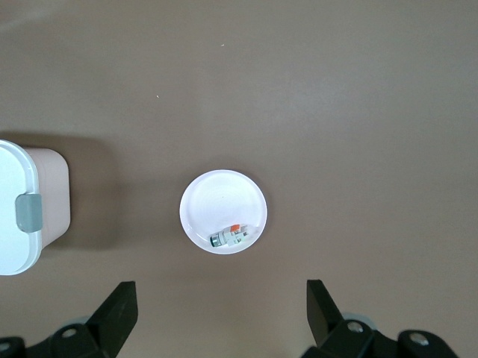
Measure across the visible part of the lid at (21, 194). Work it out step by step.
Real size ~ 21.2 cm
Edges: (21, 148), (21, 271)
Size in the image = 271 - 148 = 123 px
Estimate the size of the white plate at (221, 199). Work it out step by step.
Real size ~ 18.2 cm
Edges: (180, 212), (267, 212)
Size in the image = 267 - 180 = 87 px
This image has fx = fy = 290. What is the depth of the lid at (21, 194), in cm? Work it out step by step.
Depth = focal length * real size / size in the image = 290 * 21.2 / 123 = 50.0 cm
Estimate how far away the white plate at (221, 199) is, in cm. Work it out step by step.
Depth = focal length * real size / size in the image = 290 * 18.2 / 87 = 60.7 cm
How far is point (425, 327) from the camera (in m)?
0.659
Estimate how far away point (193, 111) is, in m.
0.594
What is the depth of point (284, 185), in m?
0.614
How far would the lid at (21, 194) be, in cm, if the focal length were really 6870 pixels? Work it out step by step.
Depth = focal length * real size / size in the image = 6870 * 21.2 / 123 = 1184.1 cm
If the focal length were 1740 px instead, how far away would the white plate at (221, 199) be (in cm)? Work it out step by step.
Depth = focal length * real size / size in the image = 1740 * 18.2 / 87 = 364.0 cm
